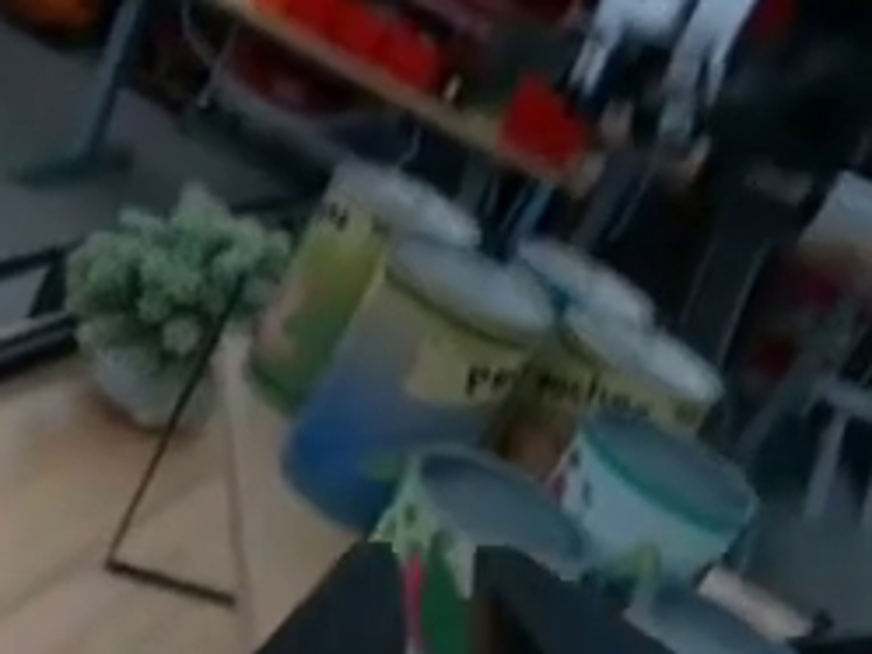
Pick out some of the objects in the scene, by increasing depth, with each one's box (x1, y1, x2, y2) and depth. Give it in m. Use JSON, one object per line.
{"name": "metal tin can", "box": [284, 238, 553, 532], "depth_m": 0.381}
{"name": "metal tin can", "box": [245, 164, 480, 413], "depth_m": 0.446}
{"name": "metal tin can", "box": [515, 238, 655, 325], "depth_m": 0.493}
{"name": "green potted plant", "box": [67, 185, 291, 427], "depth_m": 0.664}
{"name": "red storage bin", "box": [501, 77, 588, 164], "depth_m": 3.259}
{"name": "red storage bin", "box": [382, 28, 448, 94], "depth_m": 3.351}

